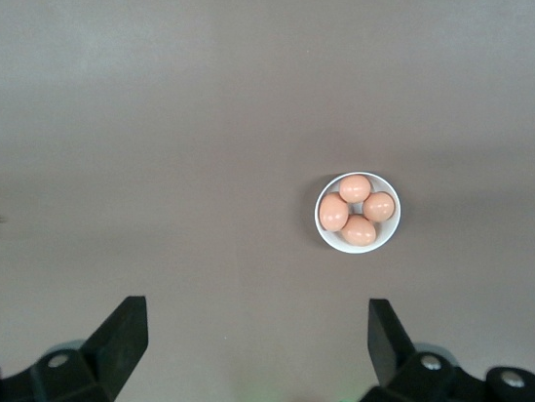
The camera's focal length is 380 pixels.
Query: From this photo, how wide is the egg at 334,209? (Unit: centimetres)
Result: approx. 4.0 cm
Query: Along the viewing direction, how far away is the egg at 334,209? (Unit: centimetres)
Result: approx. 51.7 cm
